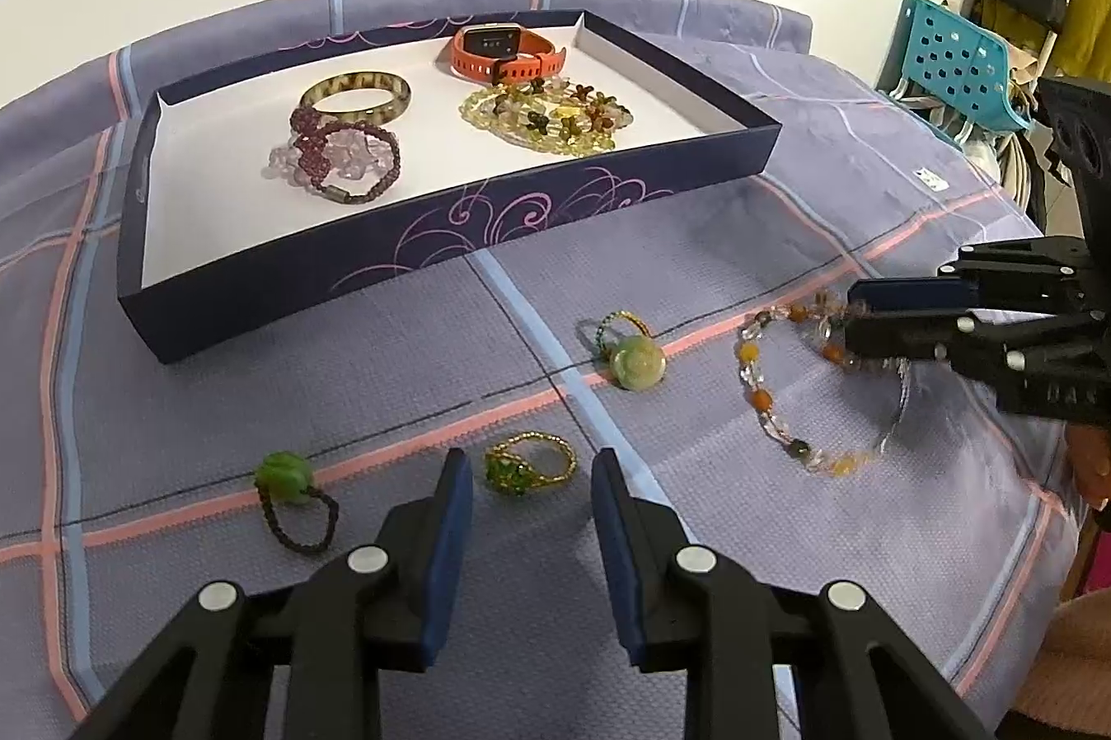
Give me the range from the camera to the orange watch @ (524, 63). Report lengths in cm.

Its depth is about 26.6 cm.

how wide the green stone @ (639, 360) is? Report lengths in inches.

Maybe 0.7 in.

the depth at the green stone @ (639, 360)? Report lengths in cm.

Somewhere near 15.0 cm.

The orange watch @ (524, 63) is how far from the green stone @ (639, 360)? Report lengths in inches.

Around 8.2 in, point to point.

